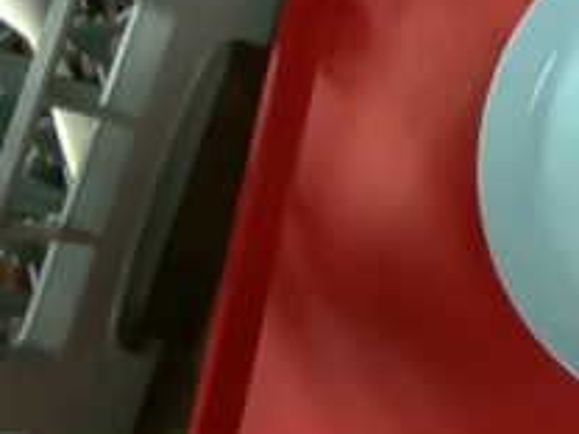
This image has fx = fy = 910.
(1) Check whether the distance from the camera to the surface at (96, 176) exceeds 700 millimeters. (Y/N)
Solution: N
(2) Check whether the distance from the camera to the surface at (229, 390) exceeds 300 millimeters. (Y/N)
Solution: Y
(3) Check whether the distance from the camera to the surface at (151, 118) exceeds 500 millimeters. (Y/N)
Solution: N
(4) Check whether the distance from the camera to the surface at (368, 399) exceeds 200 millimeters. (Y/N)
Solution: Y
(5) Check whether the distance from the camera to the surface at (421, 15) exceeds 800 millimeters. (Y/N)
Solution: N
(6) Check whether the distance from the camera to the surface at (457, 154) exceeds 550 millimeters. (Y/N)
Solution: N
